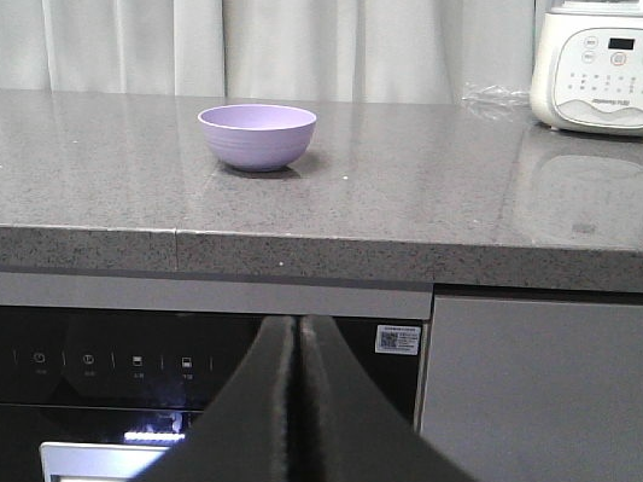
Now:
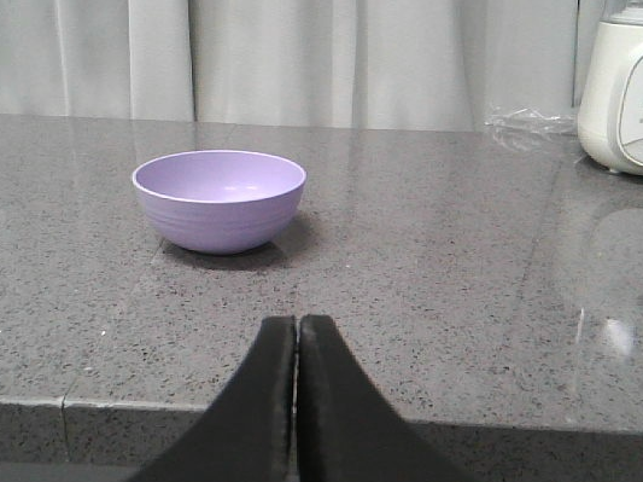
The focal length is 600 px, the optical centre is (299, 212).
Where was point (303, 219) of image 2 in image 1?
[314, 154]
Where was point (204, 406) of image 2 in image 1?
[258, 233]
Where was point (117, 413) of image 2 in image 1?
[207, 237]
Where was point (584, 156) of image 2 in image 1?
[537, 121]
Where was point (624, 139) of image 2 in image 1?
[558, 101]
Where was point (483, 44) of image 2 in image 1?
[459, 33]
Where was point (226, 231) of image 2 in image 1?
[264, 150]
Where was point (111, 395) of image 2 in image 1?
[203, 228]
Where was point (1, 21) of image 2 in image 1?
[72, 16]
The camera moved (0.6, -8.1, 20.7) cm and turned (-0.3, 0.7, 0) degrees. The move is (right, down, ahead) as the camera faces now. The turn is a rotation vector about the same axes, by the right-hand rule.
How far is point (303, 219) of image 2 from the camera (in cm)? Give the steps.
In image 1: (314, 154)
Lens distortion: small
Corrected for the turn = (314, 154) rotated by (0.3, -0.7, 0) degrees = (307, 151)
Shift in y = 151 - 219 = -68 px
Pixels from centre = 151 - 212 = -61 px
Depth = (focal length * move down - pixels from centre * move ahead) / shift = (600 * (-8.1) - (-61) * 20.7) / (-68) = (-4860 - (-1262.7)) / (-68) = -3597.3 / (-68) = 52.9 cm
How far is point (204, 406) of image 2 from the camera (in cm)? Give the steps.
In image 1: (258, 233)
Lens distortion: small
Corrected for the turn = (258, 233) rotated by (0.3, -0.7, 0) degrees = (251, 230)
Shift in y = 230 - 406 = -176 px
Pixels from centre = 230 - 212 = 18 px
Depth = (focal length * move down - pixels from centre * move ahead) / shift = (600 * (-8.1) - 18 * 20.7) / (-176) = (-4860 - 372.6) / (-176) = -5232.6 / (-176) = 29.7 cm
